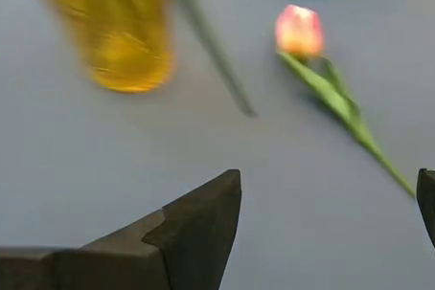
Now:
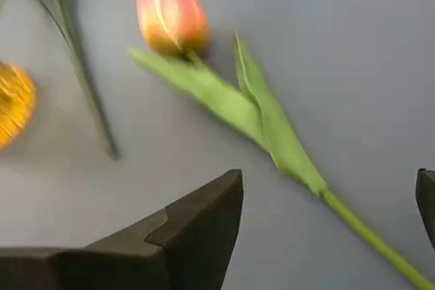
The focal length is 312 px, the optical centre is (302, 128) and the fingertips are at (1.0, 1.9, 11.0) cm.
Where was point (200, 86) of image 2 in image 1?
[318, 82]
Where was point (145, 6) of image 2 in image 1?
[292, 29]
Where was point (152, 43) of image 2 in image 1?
[292, 51]
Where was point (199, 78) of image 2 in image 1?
[317, 78]
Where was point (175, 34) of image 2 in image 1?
[311, 49]
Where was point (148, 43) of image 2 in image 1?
[287, 50]
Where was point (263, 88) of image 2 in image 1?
[349, 93]
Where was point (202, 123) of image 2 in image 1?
[308, 108]
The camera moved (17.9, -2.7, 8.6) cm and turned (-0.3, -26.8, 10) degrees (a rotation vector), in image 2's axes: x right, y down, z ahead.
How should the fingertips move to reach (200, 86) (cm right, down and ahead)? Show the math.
Same point in image 1: (318, 82)
Lens distortion: small
With the camera's turn undone = (318, 82) rotated by (0.3, 26.8, -10) degrees = (469, 57)
Shift in x = 469 - 200 = 269 px
Pixels from centre = 469 - 302 = 167 px
Depth = (focal length * move right - pixels from centre * move ahead) / shift = (312 * 17.9 - 167 * 8.6) / 269 = (5584.8 - 1436.2) / 269 = 4148.6 / 269 = 15.4 cm
Right of the camera = (x - centre x) * depth / focal length = (200 - 302) * 15.4 / 312 = -5.0 cm
Down from the camera = (y - centre y) * depth / focal length = (86 - 128) * 15.4 / 312 = -2.1 cm
Offset = (right, down, depth) - fingertips = (-5.0, -2.1, 15.4) - (1.0, 1.9, 11.0) = (-6.0, -4.0, 4.4) cm
Between the fingers? no
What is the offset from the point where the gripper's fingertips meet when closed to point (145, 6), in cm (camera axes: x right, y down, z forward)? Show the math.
Same point in image 1: (292, 29)
Lens distortion: small
With the camera's turn undone = (292, 29) rotated by (0.3, 26.8, -10) degrees = (427, 8)
Shift in x = 427 - 145 = 282 px
Pixels from centre = 427 - 302 = 125 px
Depth = (focal length * move right - pixels from centre * move ahead) / shift = (312 * 17.9 - 125 * 8.6) / 282 = (5584.8 - 1075) / 282 = 4509.8 / 282 = 16.0 cm
Right of the camera: about -8.2 cm
Down from the camera: about -6.4 cm
Offset = (right, down, depth) - fingertips = (-8.2, -6.4, 16.0) - (1.0, 1.9, 11.0) = (-9.2, -8.3, 5.0) cm
Between the fingers? no
